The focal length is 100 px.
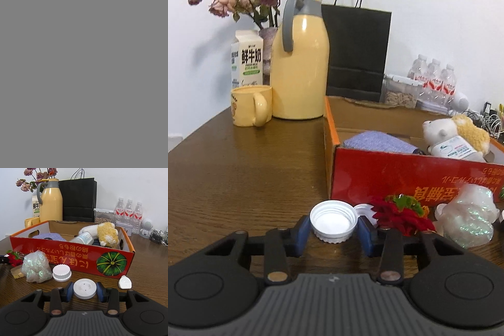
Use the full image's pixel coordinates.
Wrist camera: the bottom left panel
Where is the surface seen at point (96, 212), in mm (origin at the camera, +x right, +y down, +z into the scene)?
(72, -228, 516)

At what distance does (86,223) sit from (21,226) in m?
0.862

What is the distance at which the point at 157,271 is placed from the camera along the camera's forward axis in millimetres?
223

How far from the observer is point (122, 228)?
13.00 inches

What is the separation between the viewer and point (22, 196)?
0.709 m

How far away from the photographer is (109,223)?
0.284 m

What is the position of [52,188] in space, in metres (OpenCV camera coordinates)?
(-0.169, -0.353, 0.419)

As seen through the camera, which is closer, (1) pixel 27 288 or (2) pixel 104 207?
(1) pixel 27 288

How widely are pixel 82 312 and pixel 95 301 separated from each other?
103mm

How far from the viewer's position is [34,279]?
0.153 meters

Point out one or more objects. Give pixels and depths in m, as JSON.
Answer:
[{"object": "white disc", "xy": [84, 288], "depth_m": 0.130}]

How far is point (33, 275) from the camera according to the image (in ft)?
0.487

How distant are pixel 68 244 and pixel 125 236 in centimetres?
16.6

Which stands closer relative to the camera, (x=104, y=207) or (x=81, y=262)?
(x=81, y=262)

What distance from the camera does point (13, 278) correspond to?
0.563ft

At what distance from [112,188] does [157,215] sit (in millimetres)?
366

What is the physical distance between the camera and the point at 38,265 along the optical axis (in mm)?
153

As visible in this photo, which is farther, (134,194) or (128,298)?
(134,194)
